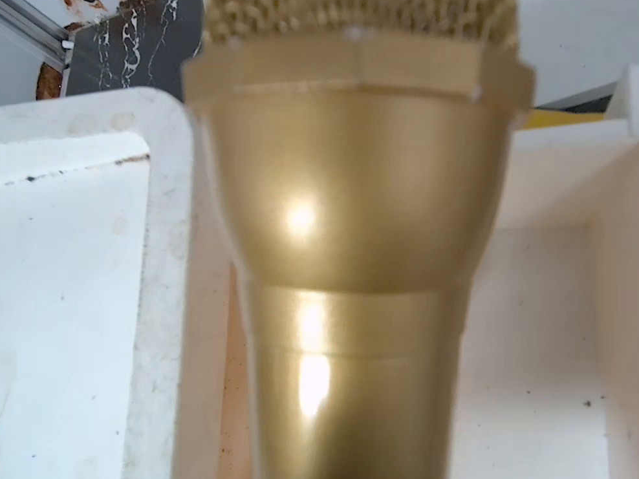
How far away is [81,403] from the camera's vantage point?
14.1cm

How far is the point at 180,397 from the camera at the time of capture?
0.379ft

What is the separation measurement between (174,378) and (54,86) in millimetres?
700

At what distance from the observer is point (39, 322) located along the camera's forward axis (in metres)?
0.157

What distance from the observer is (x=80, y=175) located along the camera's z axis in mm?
165

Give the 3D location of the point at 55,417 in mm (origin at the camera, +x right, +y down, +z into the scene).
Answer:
(-85, 54, 144)

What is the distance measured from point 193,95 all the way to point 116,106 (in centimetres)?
9.7

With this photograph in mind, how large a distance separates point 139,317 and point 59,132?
0.222 ft

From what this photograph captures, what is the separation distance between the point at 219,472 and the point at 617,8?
1.269 ft

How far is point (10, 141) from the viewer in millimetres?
156

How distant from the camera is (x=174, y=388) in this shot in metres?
0.116

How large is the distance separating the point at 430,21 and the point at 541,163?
0.279ft

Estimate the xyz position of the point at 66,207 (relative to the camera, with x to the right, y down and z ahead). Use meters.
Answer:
(-0.090, -0.010, 0.164)

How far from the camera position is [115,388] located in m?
0.137

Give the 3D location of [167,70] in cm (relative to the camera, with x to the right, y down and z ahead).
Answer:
(-17.6, -18.3, 53.9)

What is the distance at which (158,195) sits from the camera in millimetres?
132

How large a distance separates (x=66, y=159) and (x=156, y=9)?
1.611 ft

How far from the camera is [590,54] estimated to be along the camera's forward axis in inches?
12.44
